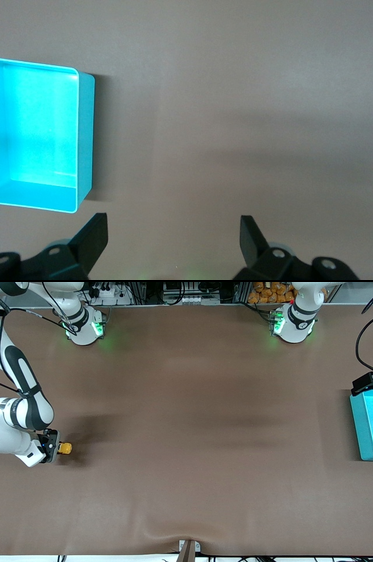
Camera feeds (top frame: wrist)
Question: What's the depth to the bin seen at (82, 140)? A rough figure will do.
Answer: The camera is 50 centimetres from the bin seen at (82, 140).

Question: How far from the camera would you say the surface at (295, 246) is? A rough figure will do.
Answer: It's 64 centimetres away.

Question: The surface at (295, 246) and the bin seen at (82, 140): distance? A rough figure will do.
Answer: They're about 64 centimetres apart.

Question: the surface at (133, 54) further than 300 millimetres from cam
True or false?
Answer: true

